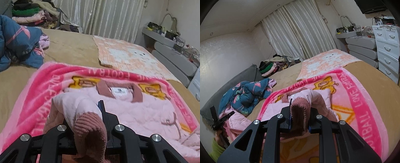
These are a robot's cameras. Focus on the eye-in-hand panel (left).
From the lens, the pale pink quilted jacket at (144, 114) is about 0.423m away.
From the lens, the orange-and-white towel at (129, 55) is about 1.213m away.
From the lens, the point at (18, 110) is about 0.384m away.
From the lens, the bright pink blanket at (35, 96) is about 0.463m away.
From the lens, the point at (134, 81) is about 0.746m away.
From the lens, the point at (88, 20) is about 2.352m away.
